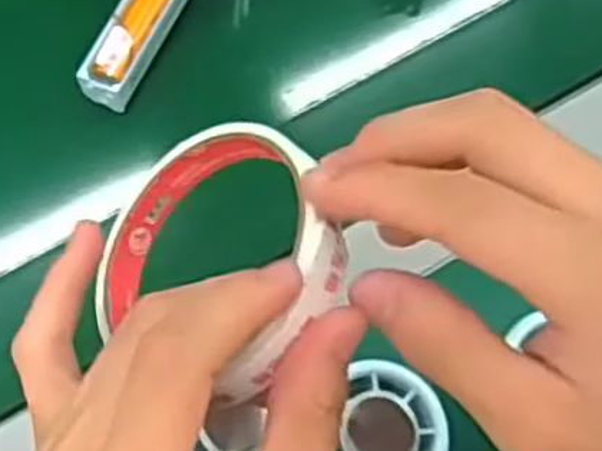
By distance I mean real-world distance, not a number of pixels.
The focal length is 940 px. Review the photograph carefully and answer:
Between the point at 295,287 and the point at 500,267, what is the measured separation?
0.169 ft

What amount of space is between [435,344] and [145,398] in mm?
81

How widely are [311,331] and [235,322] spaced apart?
32mm

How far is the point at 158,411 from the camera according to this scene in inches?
9.00

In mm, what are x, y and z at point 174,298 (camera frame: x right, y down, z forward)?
(-33, 19, 247)

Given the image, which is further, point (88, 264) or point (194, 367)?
point (88, 264)

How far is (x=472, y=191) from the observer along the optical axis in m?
0.248

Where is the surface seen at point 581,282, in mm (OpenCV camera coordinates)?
(65, 13, 236)

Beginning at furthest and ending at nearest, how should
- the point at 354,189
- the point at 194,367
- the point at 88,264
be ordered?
the point at 88,264 → the point at 354,189 → the point at 194,367

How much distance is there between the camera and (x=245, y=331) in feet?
0.792

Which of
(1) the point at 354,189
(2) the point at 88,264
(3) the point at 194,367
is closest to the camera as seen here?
(3) the point at 194,367

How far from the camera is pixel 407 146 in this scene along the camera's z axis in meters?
0.268

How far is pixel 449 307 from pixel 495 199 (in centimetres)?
3.4

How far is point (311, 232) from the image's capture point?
0.879ft

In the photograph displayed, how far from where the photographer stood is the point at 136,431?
0.227 meters

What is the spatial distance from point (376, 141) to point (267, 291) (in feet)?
0.190

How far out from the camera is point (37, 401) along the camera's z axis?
0.276 metres

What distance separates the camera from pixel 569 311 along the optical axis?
0.239 m

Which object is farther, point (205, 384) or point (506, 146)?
point (506, 146)

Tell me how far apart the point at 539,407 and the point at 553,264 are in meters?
0.039

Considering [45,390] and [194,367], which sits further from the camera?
[45,390]

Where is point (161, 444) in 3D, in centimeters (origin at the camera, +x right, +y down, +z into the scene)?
(-3.3, 5.2, 22.7)

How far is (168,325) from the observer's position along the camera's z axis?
9.33 inches
